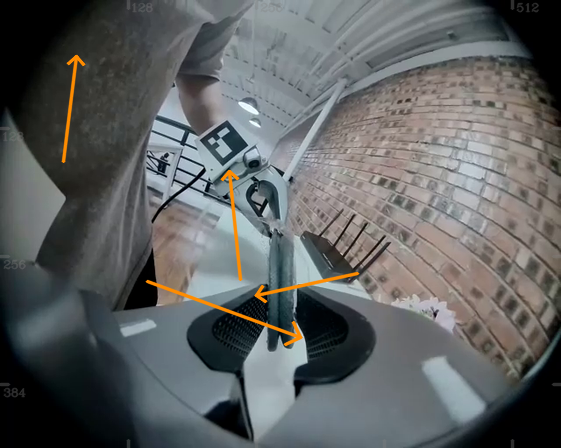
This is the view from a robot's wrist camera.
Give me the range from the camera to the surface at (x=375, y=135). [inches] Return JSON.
{"value_in": 27.2}
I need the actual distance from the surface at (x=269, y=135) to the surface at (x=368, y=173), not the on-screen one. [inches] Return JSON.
{"value_in": 183.9}
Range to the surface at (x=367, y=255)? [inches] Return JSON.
{"value_in": 18.2}
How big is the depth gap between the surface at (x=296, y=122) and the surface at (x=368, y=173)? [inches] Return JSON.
{"value_in": 100.7}
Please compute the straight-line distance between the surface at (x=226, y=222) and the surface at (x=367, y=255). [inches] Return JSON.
{"value_in": 21.2}
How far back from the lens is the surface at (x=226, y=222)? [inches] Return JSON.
{"value_in": 15.9}
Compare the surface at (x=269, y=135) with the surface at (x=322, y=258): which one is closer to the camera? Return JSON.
{"value": "surface at (x=322, y=258)"}
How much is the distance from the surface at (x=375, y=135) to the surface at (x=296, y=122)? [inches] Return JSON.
{"value_in": 133.1}
